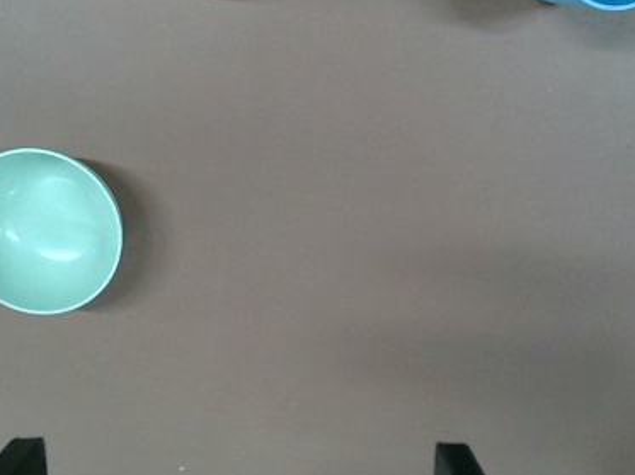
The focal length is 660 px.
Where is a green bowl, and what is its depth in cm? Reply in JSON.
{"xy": [38, 227], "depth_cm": 57.4}
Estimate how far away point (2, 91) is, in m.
0.550
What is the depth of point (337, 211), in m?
0.570
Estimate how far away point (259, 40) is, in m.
0.539
